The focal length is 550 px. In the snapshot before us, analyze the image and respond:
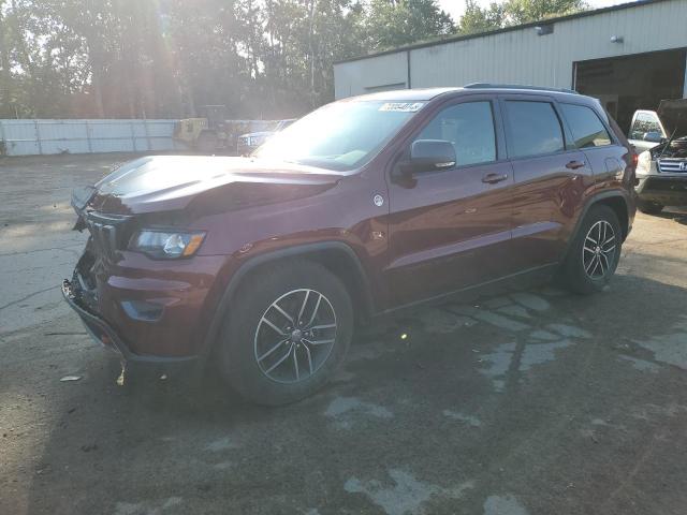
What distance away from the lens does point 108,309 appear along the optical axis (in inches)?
113

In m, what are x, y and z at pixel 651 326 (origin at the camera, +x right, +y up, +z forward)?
(2.47, -0.56, 4.44)

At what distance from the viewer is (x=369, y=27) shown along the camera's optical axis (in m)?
51.5

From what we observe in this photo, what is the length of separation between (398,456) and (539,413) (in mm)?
936

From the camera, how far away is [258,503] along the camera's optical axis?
2422mm

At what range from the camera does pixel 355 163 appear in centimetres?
349

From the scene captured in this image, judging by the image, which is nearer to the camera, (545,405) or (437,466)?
(437,466)

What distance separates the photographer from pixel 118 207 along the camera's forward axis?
294cm

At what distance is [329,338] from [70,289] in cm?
164

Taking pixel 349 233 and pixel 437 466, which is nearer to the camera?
pixel 437 466

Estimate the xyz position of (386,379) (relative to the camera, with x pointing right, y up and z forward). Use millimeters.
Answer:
(282, -791, 3592)

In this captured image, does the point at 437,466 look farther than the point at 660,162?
No

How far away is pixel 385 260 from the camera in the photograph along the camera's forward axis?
136 inches

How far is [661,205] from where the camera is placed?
929 centimetres

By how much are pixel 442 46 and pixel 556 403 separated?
72.8 feet

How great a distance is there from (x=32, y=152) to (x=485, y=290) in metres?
32.5

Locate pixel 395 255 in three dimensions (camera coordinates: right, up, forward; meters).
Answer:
(0.33, 0.01, 3.50)

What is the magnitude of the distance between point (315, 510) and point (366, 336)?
202cm

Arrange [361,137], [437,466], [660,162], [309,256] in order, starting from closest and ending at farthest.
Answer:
[437,466], [309,256], [361,137], [660,162]

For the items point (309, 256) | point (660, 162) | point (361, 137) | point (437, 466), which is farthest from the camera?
point (660, 162)

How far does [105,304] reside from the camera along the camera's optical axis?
2.89 meters

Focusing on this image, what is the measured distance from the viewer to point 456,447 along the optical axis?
2830 mm

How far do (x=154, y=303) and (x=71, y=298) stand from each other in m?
0.90
